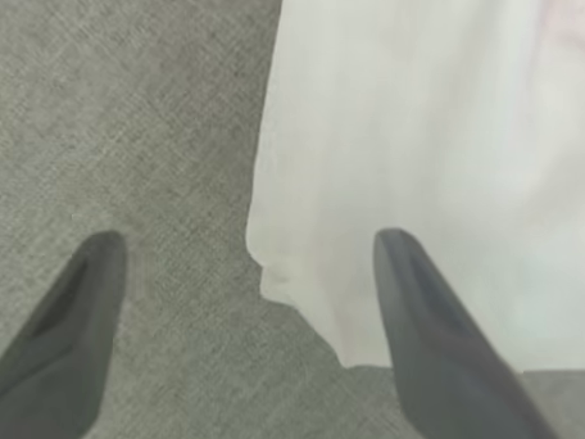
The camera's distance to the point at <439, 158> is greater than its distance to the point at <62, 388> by six centimetres.
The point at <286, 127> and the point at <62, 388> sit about nine centimetres from each other.
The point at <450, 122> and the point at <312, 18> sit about four centimetres from each other.
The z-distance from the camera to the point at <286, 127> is fifteen centimetres.
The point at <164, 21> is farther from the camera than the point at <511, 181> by two centimetres.
